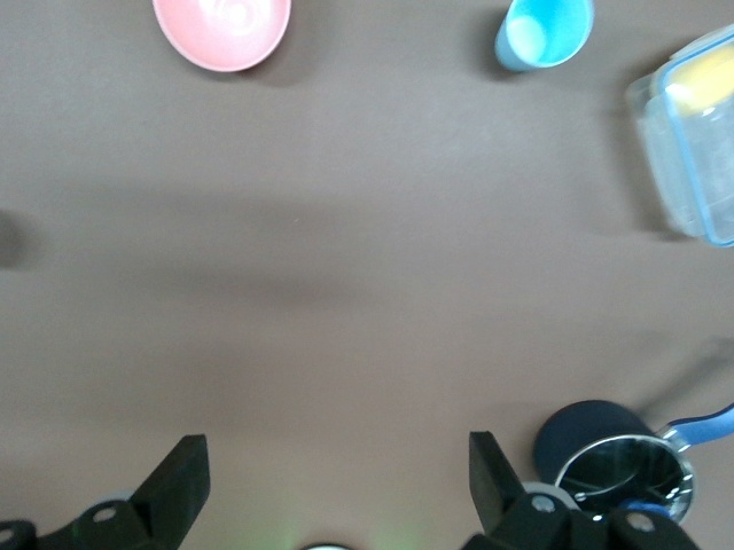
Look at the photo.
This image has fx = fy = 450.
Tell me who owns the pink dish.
I can't tell who owns it from the photo.
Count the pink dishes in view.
There is one pink dish.
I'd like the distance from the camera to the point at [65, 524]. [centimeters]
66.8 cm.
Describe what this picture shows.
A robot's black gripper is over a plain grayish-brown surface that holds a pink dish, a blue cup, a clear container with something yellow in it, and a dark pot with a blue handle.
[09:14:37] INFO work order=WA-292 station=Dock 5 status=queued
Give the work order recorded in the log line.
WA-292
